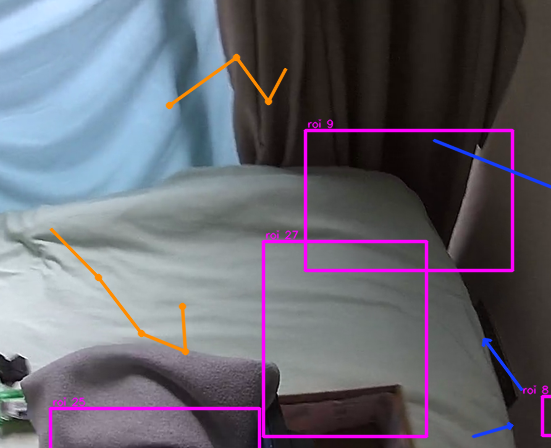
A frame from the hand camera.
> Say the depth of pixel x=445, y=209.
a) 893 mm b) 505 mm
a)
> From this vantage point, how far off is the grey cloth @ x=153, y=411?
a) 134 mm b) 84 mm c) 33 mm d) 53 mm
b)
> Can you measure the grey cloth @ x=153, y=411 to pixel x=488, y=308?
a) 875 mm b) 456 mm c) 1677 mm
a)
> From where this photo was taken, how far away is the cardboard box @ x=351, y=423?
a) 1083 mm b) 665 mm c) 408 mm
c)
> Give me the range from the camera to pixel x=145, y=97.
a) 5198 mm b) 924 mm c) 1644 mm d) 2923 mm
b)
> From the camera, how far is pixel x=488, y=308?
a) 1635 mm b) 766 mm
b)
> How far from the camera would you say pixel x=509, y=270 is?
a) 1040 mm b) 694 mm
b)
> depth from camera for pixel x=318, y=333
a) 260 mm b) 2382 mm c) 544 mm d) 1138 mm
c)
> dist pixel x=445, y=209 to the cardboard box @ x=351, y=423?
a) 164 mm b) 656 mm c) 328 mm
b)
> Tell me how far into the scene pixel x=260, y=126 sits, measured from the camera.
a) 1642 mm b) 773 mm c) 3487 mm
b)
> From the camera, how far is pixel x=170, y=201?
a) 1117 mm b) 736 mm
b)
